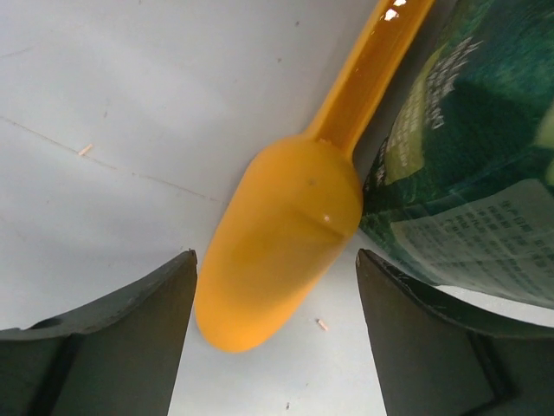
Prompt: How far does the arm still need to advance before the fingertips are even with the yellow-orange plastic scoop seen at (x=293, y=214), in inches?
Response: In the pointing direction, the distance still to close between the jaws and the yellow-orange plastic scoop seen at (x=293, y=214) is 0.3 in.

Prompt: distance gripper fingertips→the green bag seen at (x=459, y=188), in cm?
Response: The distance separating the green bag seen at (x=459, y=188) from the fingertips is 7.8 cm.

